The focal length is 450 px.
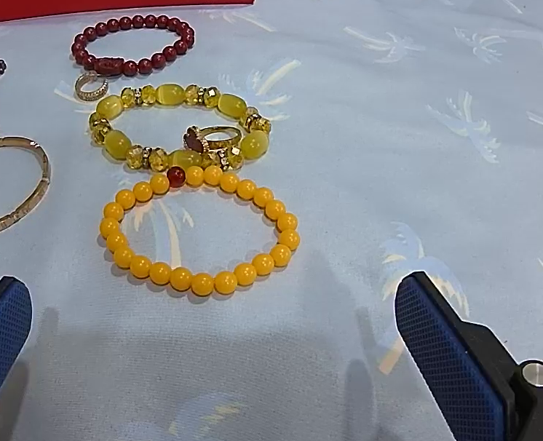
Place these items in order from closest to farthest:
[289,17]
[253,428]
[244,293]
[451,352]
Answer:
[451,352], [253,428], [244,293], [289,17]

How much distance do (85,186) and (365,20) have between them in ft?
0.691

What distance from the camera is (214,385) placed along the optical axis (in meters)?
0.130

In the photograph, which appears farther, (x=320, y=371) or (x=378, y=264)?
(x=378, y=264)

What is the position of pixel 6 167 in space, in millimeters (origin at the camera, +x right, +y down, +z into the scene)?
(-117, -21, 175)

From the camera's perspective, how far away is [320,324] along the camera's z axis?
0.477 feet

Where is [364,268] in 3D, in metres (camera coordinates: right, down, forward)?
(0.033, 0.018, 0.160)

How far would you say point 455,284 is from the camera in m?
0.158

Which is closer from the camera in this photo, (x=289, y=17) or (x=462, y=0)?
(x=289, y=17)

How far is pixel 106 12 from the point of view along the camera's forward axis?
0.258 m

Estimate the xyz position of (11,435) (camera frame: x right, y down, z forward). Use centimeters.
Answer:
(-7.5, 6.9, 10.9)

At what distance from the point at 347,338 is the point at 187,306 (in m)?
0.053

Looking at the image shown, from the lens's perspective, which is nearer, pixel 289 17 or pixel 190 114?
pixel 190 114

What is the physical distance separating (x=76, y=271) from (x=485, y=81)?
242 mm

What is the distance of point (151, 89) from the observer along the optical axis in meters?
0.205

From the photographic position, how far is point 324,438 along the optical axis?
123mm

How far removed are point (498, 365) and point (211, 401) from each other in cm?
8.2

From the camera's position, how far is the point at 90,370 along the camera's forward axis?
0.128 meters

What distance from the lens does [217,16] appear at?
264mm

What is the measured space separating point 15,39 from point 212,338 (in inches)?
8.82

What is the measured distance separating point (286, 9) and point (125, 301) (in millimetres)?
221

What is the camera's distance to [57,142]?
0.186 meters

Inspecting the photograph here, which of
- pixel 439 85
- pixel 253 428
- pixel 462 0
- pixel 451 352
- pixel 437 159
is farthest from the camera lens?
pixel 462 0
